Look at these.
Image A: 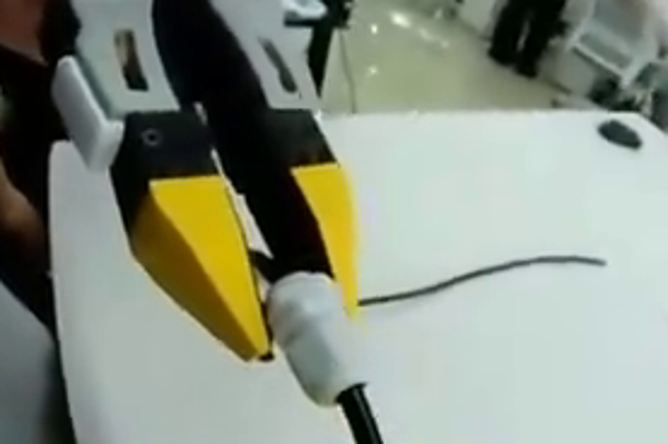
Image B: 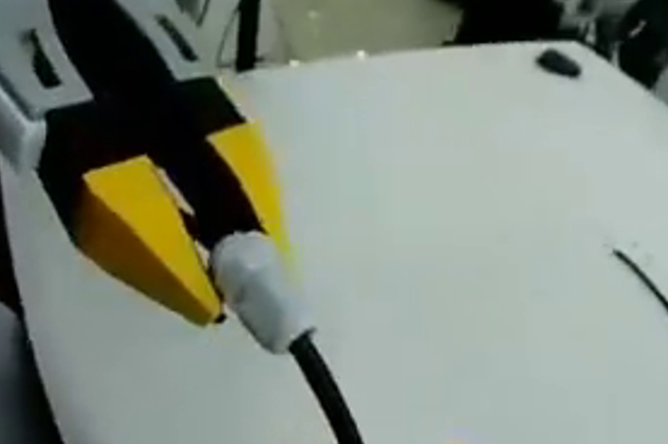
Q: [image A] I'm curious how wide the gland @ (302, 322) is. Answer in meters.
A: 0.020
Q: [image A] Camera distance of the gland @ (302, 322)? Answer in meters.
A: 0.121
